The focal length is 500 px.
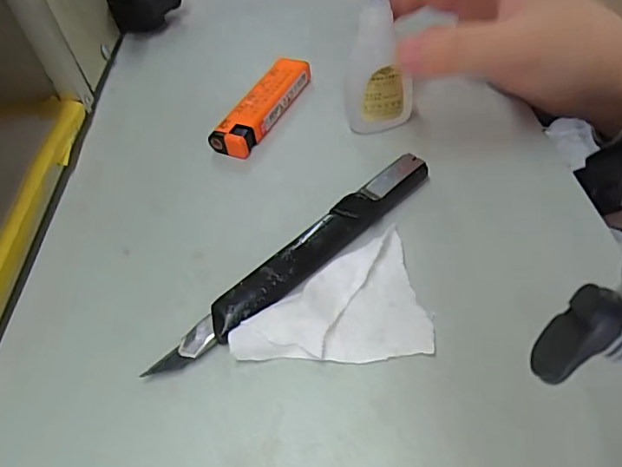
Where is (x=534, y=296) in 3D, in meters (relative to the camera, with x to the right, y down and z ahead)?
(0.084, 0.024, 0.188)

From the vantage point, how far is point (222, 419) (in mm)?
174

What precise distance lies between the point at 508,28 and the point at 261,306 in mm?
154

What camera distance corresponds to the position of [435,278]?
20.2 centimetres

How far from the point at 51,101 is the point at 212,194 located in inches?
4.74

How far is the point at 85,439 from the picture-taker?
6.86 inches

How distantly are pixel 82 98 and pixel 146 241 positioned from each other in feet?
0.405

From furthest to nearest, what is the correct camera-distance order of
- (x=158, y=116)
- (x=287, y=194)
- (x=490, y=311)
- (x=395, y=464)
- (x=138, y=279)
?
(x=158, y=116) → (x=287, y=194) → (x=138, y=279) → (x=490, y=311) → (x=395, y=464)

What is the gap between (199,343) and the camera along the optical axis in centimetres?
18.9

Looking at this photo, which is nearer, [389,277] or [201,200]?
[389,277]

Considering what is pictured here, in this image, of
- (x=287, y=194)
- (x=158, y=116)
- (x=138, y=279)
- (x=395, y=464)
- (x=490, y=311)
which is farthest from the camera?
(x=158, y=116)

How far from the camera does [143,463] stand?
16.7 cm

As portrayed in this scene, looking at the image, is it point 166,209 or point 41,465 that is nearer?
point 41,465

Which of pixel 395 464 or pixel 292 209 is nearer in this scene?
pixel 395 464

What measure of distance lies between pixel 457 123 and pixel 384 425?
167mm

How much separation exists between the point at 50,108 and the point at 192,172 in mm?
98

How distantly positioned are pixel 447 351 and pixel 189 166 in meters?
0.166

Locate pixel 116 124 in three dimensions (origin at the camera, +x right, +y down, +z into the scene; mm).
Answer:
(-117, -65, 302)

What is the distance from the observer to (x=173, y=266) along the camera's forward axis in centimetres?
22.4

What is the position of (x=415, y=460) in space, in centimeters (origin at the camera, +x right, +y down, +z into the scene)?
(3.3, 7.1, 15.8)

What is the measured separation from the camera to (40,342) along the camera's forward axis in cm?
20.4

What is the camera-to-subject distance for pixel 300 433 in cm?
16.8

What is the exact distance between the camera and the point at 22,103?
0.946 ft
